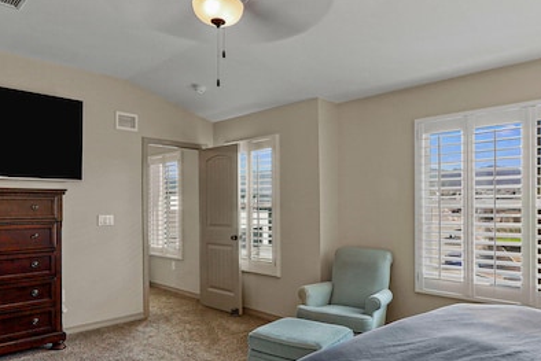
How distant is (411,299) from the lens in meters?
3.75

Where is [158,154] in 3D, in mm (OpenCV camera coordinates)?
(-1723, -395, 6545)

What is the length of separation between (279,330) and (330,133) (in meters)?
2.26

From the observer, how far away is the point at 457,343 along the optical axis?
1.55 metres

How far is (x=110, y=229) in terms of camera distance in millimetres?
4623

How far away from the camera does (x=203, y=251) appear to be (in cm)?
543

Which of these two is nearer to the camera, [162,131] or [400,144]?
[400,144]

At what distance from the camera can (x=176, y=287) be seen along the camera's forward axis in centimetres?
621

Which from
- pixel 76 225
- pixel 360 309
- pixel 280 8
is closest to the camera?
pixel 280 8

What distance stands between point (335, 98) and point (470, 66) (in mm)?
1419

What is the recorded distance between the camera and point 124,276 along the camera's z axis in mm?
4697

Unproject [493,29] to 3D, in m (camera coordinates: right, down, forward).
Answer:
(1.57, -1.05, 2.76)

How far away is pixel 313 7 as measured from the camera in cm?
280

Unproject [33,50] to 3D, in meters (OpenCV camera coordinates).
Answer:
(-2.16, -1.19, 3.99)

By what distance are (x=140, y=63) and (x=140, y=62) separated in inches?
1.5

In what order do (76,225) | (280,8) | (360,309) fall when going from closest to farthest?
(280,8) → (360,309) → (76,225)

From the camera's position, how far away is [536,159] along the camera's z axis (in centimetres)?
300

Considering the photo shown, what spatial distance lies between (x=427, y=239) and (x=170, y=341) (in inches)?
105

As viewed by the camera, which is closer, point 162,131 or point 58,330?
point 58,330

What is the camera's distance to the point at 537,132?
300cm

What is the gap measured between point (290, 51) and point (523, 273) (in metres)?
2.63

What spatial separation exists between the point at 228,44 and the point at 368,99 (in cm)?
156
